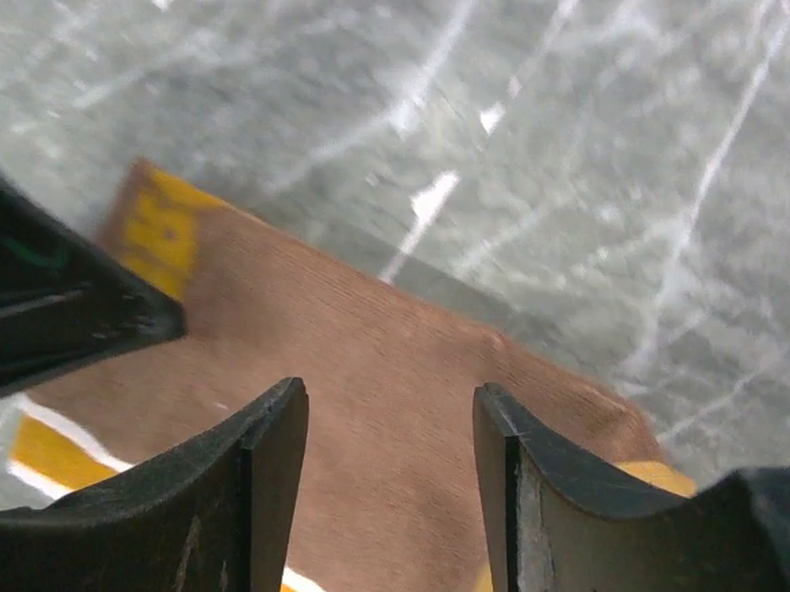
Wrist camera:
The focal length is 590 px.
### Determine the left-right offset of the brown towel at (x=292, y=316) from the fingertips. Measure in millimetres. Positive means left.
37

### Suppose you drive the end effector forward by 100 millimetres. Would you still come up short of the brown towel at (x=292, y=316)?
No.

